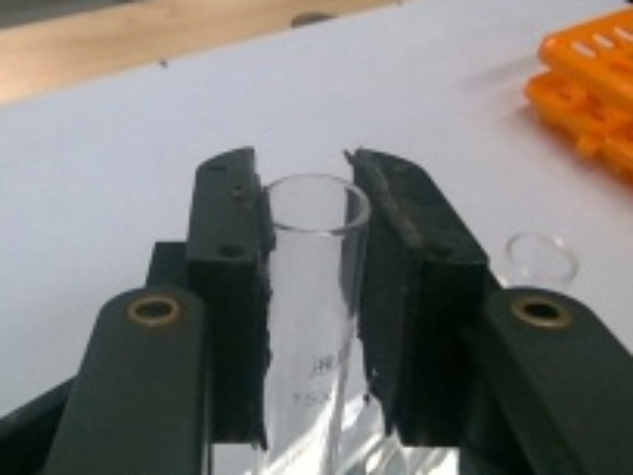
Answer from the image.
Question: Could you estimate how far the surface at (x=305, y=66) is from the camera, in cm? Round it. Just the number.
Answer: 40

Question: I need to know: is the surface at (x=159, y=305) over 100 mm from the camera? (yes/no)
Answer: No.

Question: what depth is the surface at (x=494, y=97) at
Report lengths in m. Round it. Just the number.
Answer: 0.42

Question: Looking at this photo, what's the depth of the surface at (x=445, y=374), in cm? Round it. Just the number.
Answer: 9

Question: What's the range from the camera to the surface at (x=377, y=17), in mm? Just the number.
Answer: 465

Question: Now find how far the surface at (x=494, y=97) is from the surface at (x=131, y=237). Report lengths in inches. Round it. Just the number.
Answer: 10

